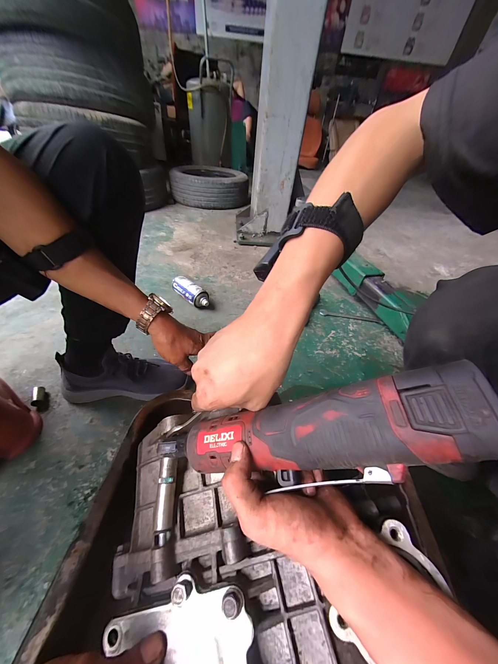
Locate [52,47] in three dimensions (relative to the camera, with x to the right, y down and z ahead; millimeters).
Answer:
(-810, -1176, 932)

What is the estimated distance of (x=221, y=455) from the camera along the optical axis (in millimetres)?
192

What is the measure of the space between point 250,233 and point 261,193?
192 mm

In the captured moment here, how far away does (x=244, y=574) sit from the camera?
0.206 meters

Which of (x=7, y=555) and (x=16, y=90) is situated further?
(x=16, y=90)

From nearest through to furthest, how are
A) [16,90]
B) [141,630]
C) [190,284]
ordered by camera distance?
[141,630] → [190,284] → [16,90]

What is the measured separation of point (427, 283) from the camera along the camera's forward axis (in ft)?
3.415

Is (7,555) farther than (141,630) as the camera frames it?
Yes

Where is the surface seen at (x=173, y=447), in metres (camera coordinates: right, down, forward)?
(-0.082, 0.127, 0.248)

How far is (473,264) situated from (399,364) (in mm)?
1088

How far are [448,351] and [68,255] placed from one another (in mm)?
429

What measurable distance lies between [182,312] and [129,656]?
2.177ft

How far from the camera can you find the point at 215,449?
7.73 inches

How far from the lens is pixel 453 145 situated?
0.574 ft

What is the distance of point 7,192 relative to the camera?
23.2 cm

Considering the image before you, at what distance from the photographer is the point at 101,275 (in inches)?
11.39

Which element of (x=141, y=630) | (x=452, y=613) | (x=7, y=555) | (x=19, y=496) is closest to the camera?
(x=452, y=613)

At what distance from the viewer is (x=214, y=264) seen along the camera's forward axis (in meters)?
1.014

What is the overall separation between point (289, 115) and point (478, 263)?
124.4 centimetres

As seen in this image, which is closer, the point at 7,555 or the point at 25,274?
the point at 25,274

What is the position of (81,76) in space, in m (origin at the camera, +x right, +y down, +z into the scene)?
(-0.747, -1.139, 1.008)

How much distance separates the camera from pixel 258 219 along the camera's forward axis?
1198 mm

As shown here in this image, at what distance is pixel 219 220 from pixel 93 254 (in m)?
1.323
